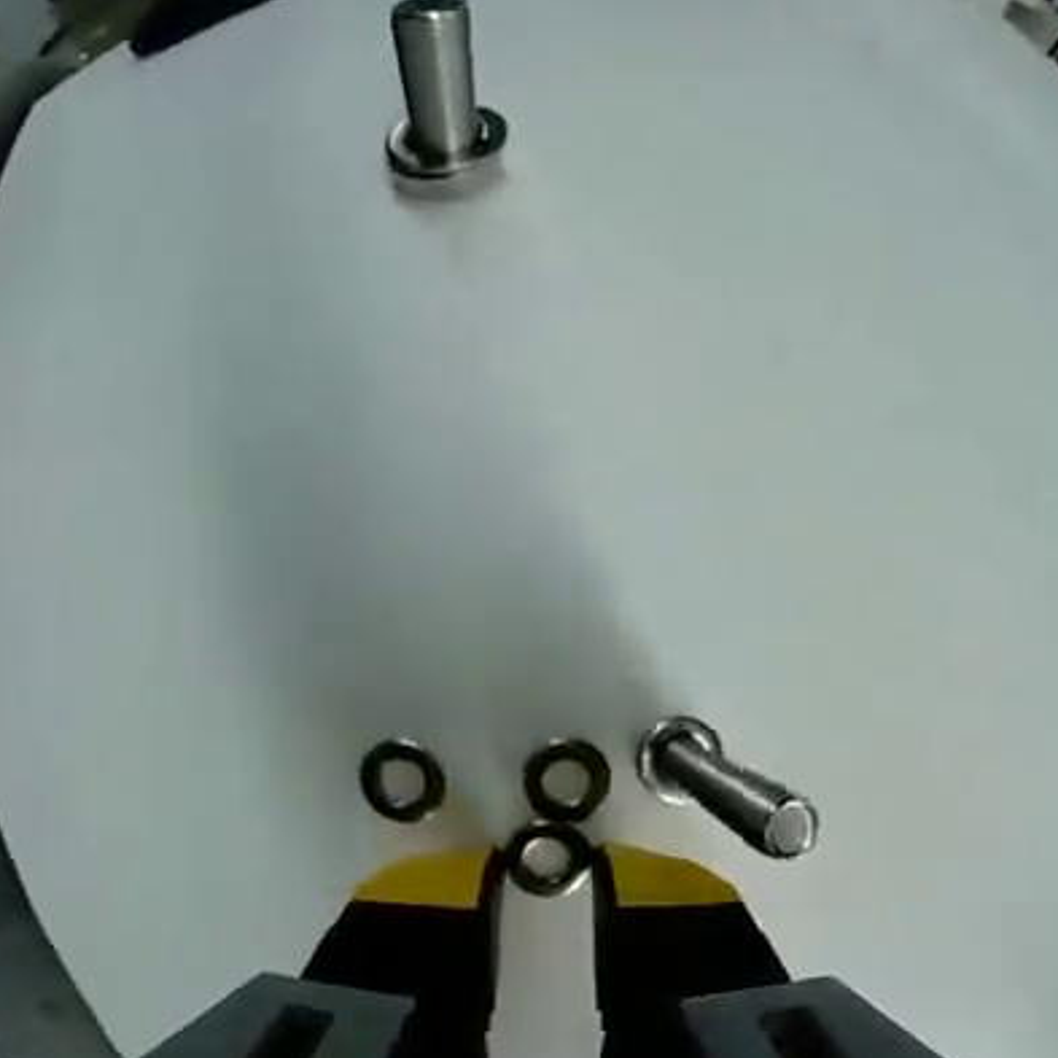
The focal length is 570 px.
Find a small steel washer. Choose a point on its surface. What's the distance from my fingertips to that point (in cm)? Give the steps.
Where the fingertips would meet: at (566, 831), depth ~ 12.8 cm
Small steel washer: at (397, 749), depth ~ 12.5 cm
Ahead = object depth - fingertip depth = 12.5 - 12.8 = -0.3 cm
Right of the fingertips ~ -3.9 cm
Down from the fingertips ~ -2.1 cm
Total distance = sqrt(ahead**2 + right**2 + down**2) = sqrt((-0.3)**2 + (-3.9)**2 + (-2.1)**2) = 4.4 cm
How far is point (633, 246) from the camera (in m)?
0.138
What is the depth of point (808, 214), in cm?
14.1
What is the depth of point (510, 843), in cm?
12.2
